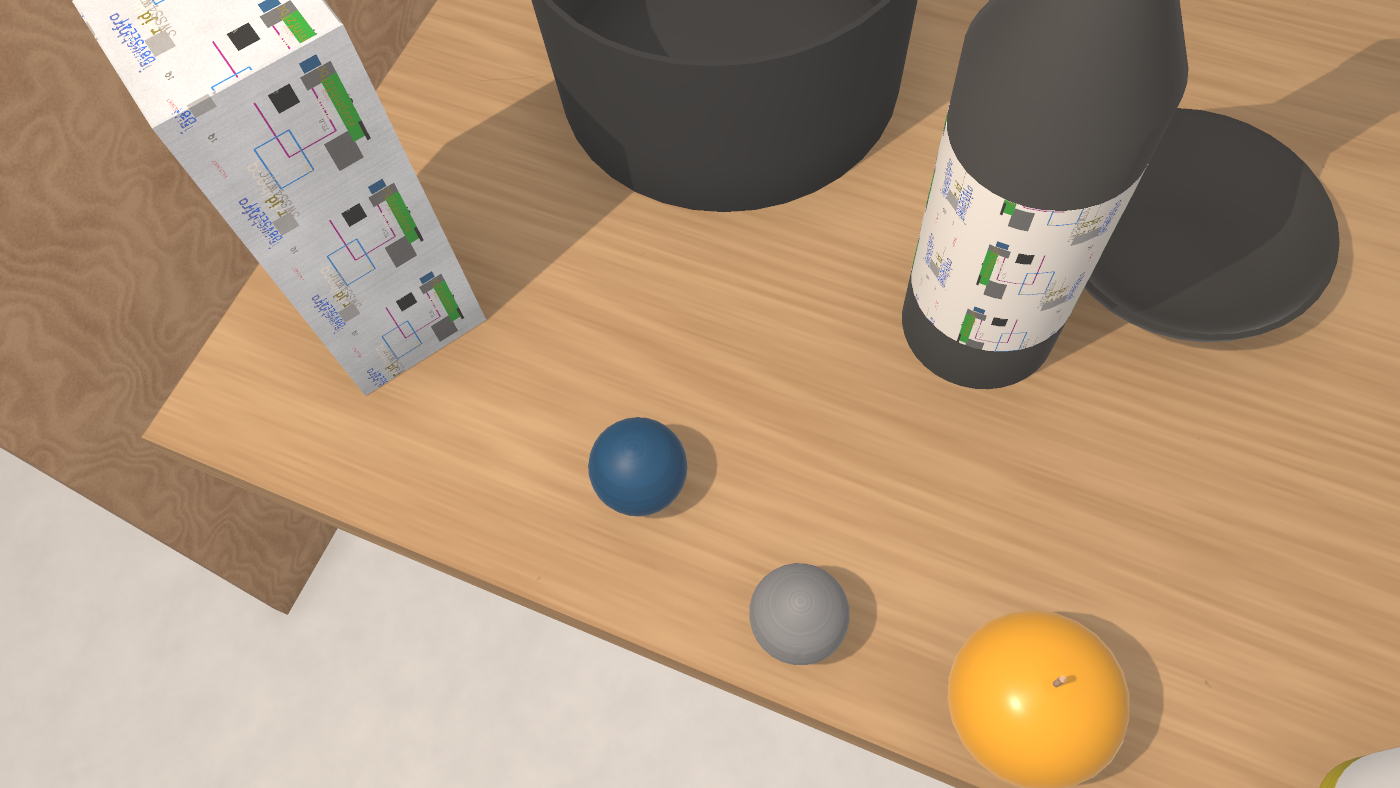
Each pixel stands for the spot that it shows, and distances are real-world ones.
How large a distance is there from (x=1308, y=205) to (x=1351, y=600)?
7.54 inches

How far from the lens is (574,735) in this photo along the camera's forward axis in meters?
1.19

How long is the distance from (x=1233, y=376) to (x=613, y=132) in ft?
1.07

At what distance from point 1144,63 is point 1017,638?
213 mm

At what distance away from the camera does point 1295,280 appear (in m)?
0.52

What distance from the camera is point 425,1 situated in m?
1.11

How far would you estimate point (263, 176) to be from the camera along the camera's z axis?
15.60 inches

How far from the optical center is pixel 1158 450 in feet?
1.66

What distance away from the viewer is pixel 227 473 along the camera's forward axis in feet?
1.74

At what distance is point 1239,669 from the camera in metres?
0.46

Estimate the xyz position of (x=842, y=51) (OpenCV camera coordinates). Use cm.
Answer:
(6.4, -15.4, 48.5)

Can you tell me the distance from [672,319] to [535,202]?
0.349 feet

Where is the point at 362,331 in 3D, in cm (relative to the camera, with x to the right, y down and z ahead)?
(-15.7, -2.9, 50.0)

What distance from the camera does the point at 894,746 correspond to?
17.96 inches

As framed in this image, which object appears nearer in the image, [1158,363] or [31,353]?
[1158,363]

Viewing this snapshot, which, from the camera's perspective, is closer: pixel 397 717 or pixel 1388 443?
pixel 1388 443

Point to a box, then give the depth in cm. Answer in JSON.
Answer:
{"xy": [297, 167], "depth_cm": 40.3}
